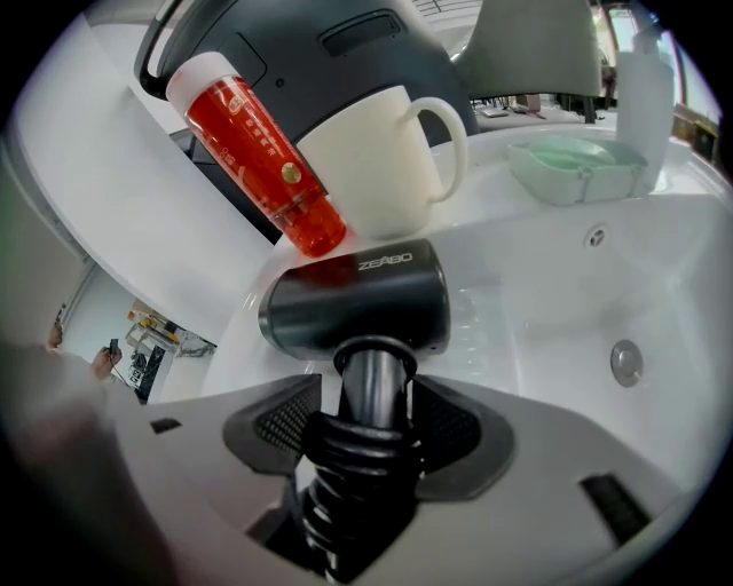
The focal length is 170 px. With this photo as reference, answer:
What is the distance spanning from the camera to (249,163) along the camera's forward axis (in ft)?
0.316

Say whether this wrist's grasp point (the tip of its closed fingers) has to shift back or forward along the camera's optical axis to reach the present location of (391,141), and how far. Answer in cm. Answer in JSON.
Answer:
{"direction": "back", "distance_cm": 3.1}

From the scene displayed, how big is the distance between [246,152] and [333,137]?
7.4 centimetres

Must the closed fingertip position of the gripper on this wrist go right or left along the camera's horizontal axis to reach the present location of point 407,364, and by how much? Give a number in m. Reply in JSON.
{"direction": "right", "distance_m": 0.031}

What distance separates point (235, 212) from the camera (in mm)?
285

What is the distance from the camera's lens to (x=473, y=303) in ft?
0.294

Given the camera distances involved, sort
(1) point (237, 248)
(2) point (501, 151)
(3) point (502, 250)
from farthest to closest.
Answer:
(1) point (237, 248) > (2) point (501, 151) > (3) point (502, 250)

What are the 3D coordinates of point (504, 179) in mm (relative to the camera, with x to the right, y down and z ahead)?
(115, -93, 107)

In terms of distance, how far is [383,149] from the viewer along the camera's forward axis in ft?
0.257

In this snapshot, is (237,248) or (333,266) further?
(237,248)

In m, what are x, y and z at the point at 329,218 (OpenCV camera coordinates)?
(-0.036, -0.069, 0.154)

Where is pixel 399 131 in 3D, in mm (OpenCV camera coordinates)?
(17, -84, 71)

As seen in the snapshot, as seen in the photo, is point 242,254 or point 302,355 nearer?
point 302,355

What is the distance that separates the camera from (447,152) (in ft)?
0.461

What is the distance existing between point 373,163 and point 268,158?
0.277ft

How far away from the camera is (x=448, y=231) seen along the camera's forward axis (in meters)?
0.112

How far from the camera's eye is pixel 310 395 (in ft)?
0.299

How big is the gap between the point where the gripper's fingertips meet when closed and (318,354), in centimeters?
2.7

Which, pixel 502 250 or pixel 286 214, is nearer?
pixel 502 250

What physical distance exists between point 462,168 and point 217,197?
1.319ft

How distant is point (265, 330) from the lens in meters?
0.110

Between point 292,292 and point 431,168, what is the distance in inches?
4.79

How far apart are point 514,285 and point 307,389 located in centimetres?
13.1

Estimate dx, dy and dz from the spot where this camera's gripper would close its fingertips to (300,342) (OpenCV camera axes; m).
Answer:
(-0.037, -0.019, 0.001)

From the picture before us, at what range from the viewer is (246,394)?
66 millimetres

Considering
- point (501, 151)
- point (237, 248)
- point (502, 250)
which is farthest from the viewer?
point (237, 248)

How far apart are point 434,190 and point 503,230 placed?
0.053 m
